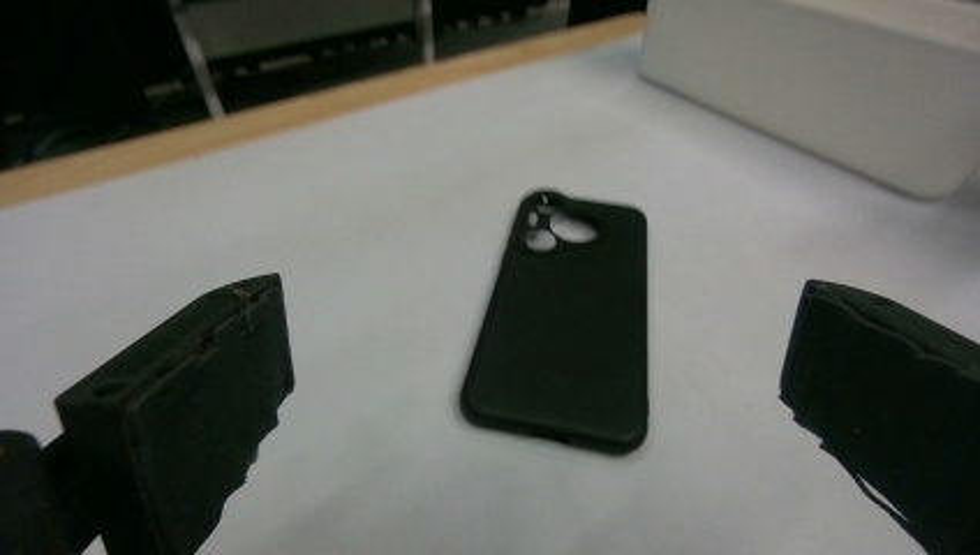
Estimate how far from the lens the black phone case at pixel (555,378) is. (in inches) 8.4 in.
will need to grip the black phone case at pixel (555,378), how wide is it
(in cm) 7.4 cm.
